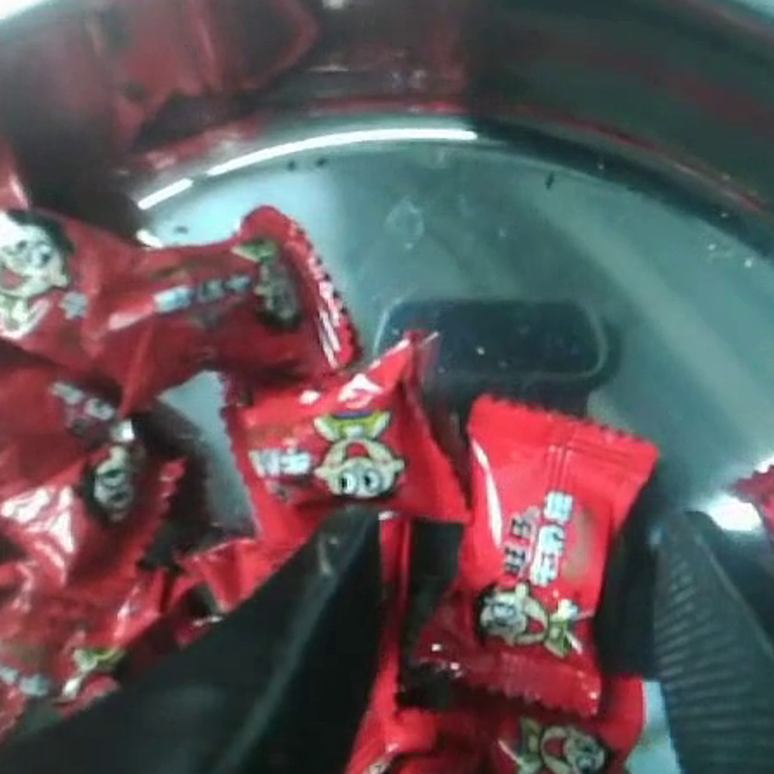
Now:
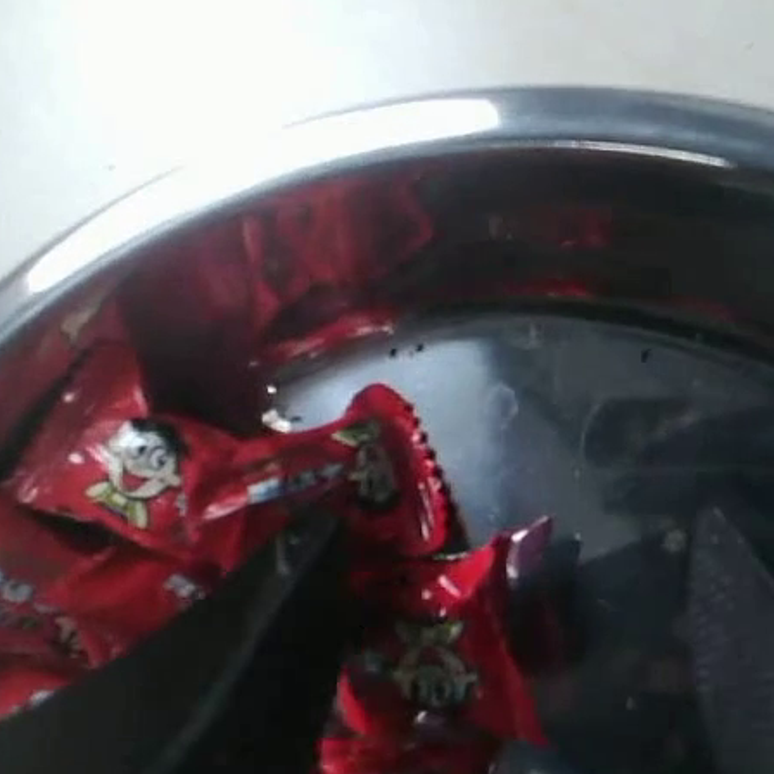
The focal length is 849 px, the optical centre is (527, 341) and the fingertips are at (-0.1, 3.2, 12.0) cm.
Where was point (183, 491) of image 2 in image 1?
[73, 293]
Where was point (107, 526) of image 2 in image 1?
out of view
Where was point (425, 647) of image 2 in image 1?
[351, 441]
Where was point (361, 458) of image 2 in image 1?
[265, 273]
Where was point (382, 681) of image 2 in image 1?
[306, 479]
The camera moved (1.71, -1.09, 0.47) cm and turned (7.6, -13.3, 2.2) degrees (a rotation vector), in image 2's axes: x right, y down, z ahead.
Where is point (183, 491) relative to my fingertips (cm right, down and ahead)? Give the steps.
In image 1: (73, 293)
Lens distortion: small
With the camera's turn undone = (73, 293) rotated by (-7.6, 13.3, -2.2) degrees = (302, 418)
Shift in x = 302 - 183 = 119 px
Pixels from centre = 302 - 527 = -225 px
Depth = (focal length × move right - pixels from centre × move ahead) / shift = (849 × 1.71 - (-225) × 0.47) / 119 = (1451.79 - (-105.75)) / 119 = 1557.54 / 119 = 13.1 cm
Right of the camera = (x - centre x) × depth / focal length = (183 - 527) × 13.1 / 849 = -5.3 cm
Down from the camera = (y - centre y) × depth / focal length = (491 - 341) × 13.1 / 849 = 2.3 cm
Offset = (right, down, depth) - fingertips = (-5.3, 2.3, 13.1) - (-0.1, 3.2, 12.0) = (-5.2, -0.9, 1.1) cm
Would closing now pinch that exact spot? no
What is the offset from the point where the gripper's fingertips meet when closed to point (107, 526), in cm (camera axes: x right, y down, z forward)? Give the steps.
In image 1: out of view, so can't triangulate
Depth ≈ 13.3 cm
Right of the camera = (x - centre x) × depth / focal length = (107 - 527) × 13.3 / 849 = -6.6 cm
Down from the camera = (y - centre y) × depth / focal length = (526 - 341) × 13.3 / 849 = 2.9 cm
Offset = (right, down, depth) - fingertips = (-6.6, 2.9, 13.3) - (-0.1, 3.2, 12.0) = (-6.5, -0.3, 1.3) cm
Would closing now pinch that exact spot? no
